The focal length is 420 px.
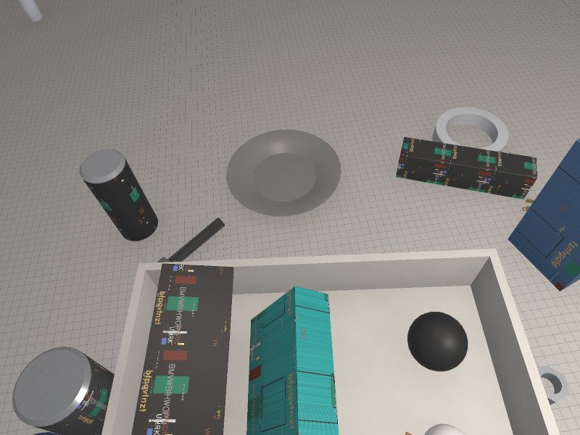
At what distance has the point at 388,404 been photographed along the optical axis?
17.60 inches

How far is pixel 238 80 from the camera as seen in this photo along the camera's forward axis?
2.563 feet

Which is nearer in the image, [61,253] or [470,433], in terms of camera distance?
[470,433]

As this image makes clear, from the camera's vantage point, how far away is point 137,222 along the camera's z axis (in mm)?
553

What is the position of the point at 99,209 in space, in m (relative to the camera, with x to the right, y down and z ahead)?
(-0.281, -0.011, 0.623)

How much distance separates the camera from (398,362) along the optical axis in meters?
0.471

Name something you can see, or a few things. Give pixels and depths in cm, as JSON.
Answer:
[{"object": "bolt", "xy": [196, 242], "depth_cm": 56.0}, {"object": "ball", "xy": [437, 341], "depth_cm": 42.4}, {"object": "box", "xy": [467, 167], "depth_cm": 57.3}, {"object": "can", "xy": [64, 393], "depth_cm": 35.6}]

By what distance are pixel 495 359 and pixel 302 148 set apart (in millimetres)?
388

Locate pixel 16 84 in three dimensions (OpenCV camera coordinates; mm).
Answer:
(-526, -255, 810)

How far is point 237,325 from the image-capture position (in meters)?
0.506

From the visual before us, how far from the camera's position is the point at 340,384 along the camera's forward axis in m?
0.461

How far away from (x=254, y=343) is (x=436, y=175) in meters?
0.346

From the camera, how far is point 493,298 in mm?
456

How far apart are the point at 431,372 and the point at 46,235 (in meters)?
0.540

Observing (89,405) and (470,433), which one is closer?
(89,405)

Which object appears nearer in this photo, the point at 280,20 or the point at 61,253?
the point at 61,253

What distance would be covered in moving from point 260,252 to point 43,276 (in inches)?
11.48

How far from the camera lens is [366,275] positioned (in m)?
0.494
